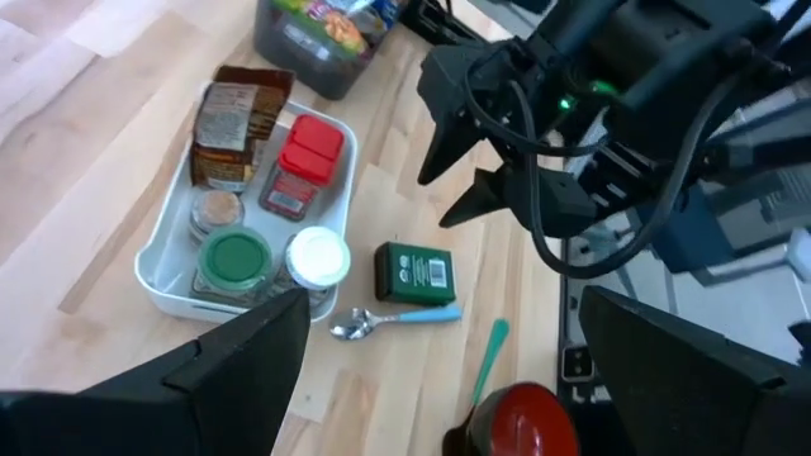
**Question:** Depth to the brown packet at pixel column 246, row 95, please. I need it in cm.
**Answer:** 33

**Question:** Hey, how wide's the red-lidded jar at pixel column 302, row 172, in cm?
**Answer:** 5

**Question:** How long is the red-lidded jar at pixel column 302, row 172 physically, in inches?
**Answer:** 4

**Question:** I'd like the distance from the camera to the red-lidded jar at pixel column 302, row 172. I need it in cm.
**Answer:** 34

